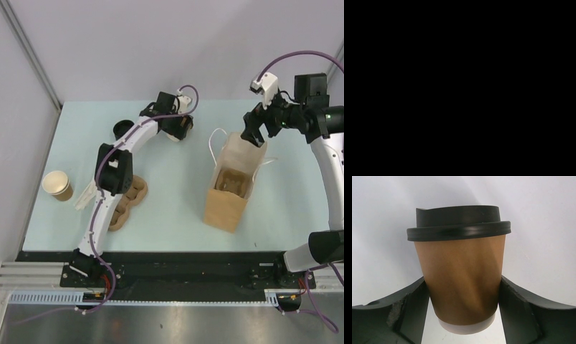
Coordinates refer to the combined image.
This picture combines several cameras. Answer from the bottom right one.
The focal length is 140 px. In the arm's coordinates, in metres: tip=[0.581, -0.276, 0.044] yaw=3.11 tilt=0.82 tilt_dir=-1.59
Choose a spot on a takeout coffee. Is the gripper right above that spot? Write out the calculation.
Takeout coffee: at (460, 277)
Where the gripper would land: (464, 275)
Gap right in the image ≈ -0.001 m
Gap up in the image ≈ 0.007 m
Image right, in the arm's axes = (cos(yaw), sin(yaw)) = (cos(3.11), sin(3.11)) = (-1.000, 0.032)
Image up, in the arm's axes = (-sin(yaw), cos(yaw)) = (-0.032, -1.000)
Move = gap right × image right + gap up × image up = -0.001 × (-1.000, 0.032) + 0.007 × (-0.032, -1.000) = (0.001, -0.007) m
Target = tip + move = (0.581, -0.276) + (0.001, -0.007) = (0.582, -0.283) m
Distance to move = √(0.001² + (-0.007)²) = 0.007 m
Lined up (within 0.02 m)? 0.007 < 0.02, so yes
